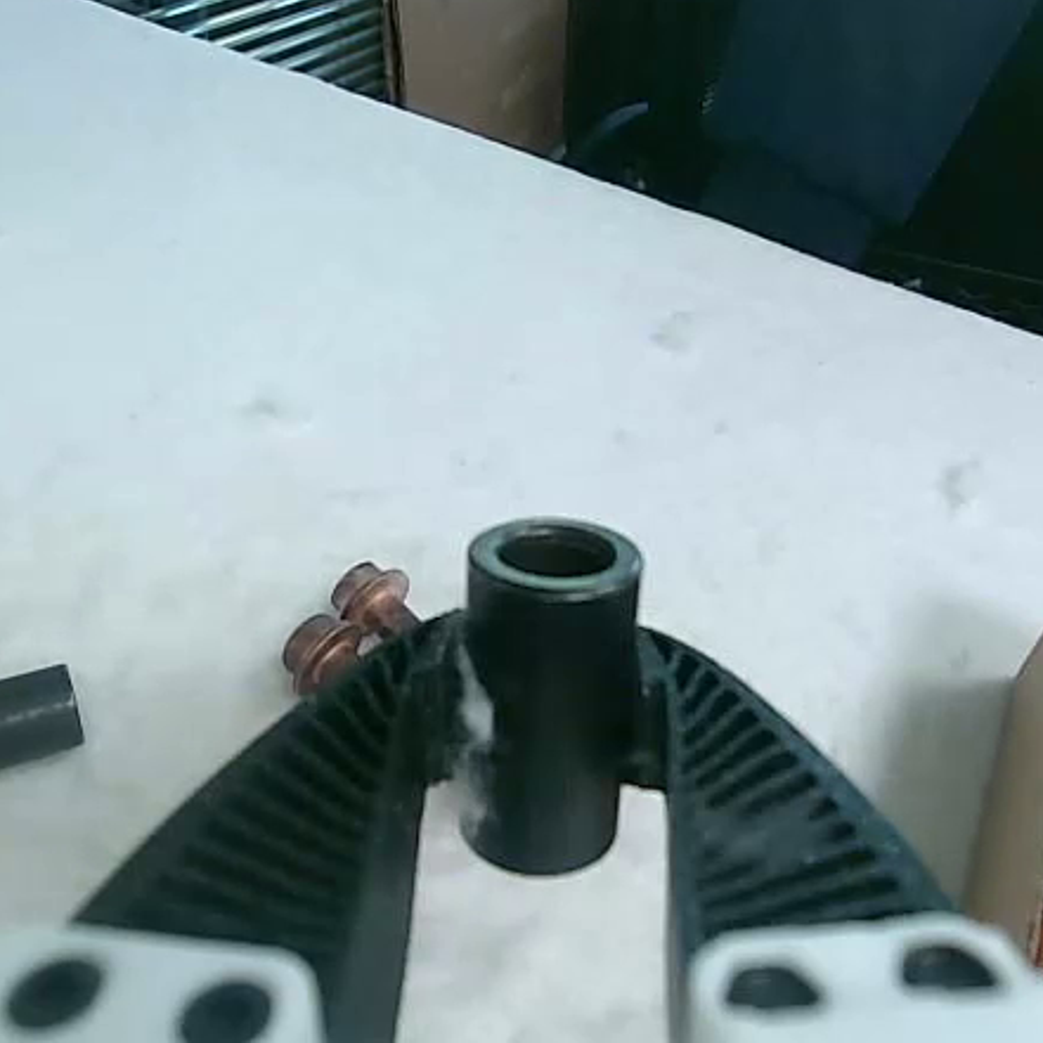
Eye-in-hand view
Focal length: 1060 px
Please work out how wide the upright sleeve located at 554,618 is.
2.1cm.
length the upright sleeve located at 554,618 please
4.4cm.
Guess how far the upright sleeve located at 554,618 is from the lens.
11.9cm.
